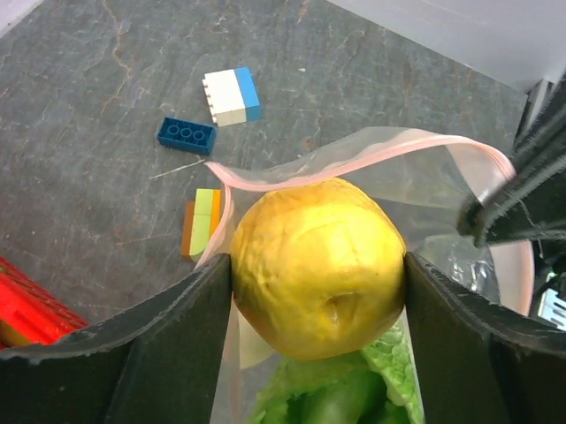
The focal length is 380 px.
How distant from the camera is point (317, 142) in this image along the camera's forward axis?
51.9cm

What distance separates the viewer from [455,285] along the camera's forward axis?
0.333 ft

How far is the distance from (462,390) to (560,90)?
0.109 metres

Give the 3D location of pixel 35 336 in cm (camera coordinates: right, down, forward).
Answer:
(-11.8, 6.0, 19.5)

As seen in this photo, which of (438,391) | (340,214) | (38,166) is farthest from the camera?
(38,166)

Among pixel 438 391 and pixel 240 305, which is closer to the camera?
pixel 438 391

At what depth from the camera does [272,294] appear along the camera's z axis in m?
0.125

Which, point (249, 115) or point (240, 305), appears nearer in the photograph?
point (240, 305)

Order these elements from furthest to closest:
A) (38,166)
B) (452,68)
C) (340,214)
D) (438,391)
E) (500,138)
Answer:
(452,68) → (500,138) → (38,166) → (340,214) → (438,391)

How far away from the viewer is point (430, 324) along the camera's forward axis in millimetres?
105

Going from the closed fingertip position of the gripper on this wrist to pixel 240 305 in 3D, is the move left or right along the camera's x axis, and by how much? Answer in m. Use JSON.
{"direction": "left", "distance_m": 0.028}

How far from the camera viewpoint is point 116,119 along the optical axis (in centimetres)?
51.9

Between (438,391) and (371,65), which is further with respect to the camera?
(371,65)

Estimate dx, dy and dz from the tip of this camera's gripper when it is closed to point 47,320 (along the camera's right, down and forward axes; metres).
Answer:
(-0.129, 0.035, 0.052)

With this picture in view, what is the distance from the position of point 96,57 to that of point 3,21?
13.8 centimetres

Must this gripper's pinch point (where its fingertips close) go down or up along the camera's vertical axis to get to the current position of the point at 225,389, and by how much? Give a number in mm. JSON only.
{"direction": "down", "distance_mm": 165}

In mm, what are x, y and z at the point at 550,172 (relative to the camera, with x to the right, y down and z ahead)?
(86, -13, 114)

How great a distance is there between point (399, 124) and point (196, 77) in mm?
293

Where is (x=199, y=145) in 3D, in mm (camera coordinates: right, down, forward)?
(-101, -83, 485)

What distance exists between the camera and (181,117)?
524 mm

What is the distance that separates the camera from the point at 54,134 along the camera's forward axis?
50.8 cm

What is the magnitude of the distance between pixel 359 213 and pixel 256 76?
47.0 cm

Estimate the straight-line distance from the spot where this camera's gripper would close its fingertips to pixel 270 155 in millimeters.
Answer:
372

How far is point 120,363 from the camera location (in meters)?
0.067

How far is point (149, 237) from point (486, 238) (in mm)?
407

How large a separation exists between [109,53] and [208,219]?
0.989ft

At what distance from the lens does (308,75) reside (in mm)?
558
